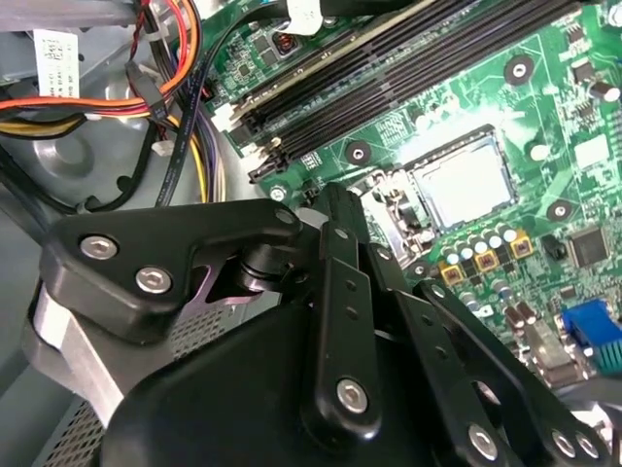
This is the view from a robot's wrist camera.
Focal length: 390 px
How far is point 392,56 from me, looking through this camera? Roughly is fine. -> ~16 centimeters.
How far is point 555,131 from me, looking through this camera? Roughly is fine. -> ~17 centimeters.
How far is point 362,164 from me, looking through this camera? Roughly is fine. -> ~18 centimeters.
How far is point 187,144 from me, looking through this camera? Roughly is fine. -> ~17 centimeters.
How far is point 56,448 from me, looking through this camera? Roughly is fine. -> ~14 centimeters.
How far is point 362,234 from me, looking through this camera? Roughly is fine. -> ~14 centimeters.
